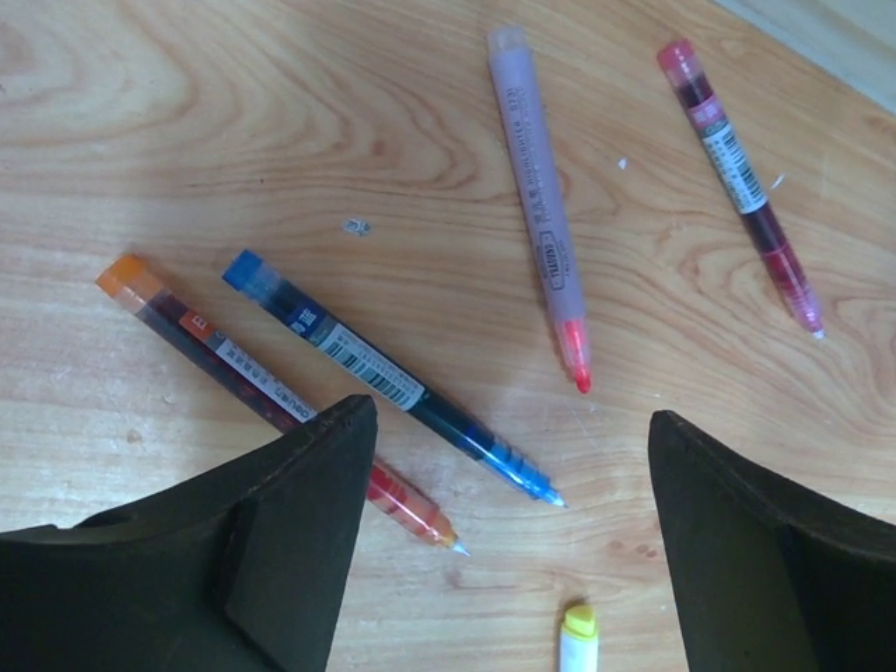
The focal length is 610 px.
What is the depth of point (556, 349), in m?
0.189
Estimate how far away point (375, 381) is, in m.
0.160
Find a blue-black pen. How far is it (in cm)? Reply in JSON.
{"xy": [248, 276], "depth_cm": 14.3}
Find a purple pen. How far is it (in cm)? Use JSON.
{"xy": [513, 63], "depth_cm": 15.6}
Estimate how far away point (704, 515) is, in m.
0.102
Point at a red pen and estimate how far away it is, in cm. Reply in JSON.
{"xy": [678, 56], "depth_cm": 17.9}
